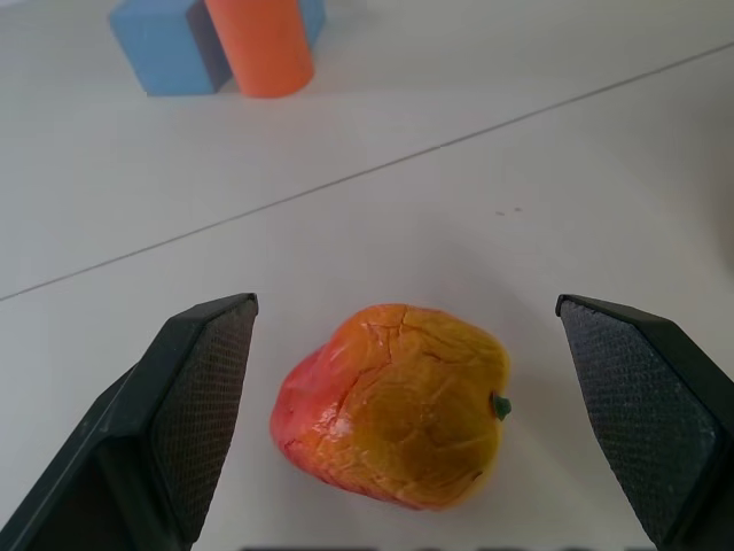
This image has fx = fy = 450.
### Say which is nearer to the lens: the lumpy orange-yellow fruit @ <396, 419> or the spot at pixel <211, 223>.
lumpy orange-yellow fruit @ <396, 419>

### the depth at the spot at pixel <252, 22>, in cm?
25.4

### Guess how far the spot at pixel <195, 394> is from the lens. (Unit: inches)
2.8

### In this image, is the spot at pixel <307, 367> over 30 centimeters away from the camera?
no

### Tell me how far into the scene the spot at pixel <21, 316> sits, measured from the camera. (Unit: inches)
7.7

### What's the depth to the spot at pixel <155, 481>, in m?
0.061

